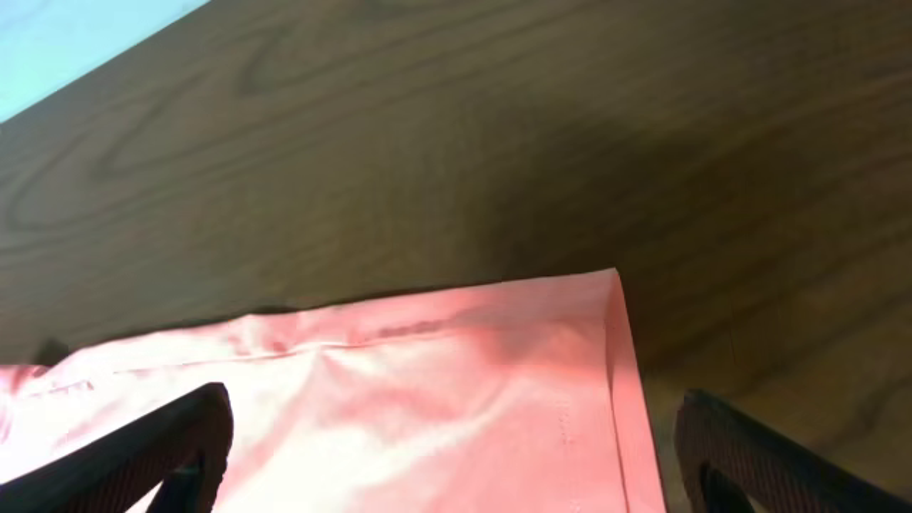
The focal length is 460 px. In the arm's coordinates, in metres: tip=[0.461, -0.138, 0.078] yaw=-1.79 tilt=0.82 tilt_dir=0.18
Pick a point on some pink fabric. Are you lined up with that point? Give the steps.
Pink fabric: at (438, 401)
Going straight down, the gripper lands at: (543, 414)
Offset right in the image ≈ -0.043 m
Offset up in the image ≈ 0.005 m
Image right, in the arm's axes = (cos(yaw), sin(yaw)) = (cos(-1.79), sin(-1.79)) = (-0.217, -0.976)
Image up, in the arm's axes = (-sin(yaw), cos(yaw)) = (0.976, -0.217)
Move = offset right × image right + offset up × image up = -0.043 × (-0.217, -0.976) + 0.005 × (0.976, -0.217) = (0.014, 0.041) m
New position = tip + move = (0.461, -0.138) + (0.014, 0.041) = (0.475, -0.097) m
Distance to move = √(0.014² + 0.041²) = 0.043 m
Lined up (within 0.02 m)? 0.043 ≥ 0.02, so no
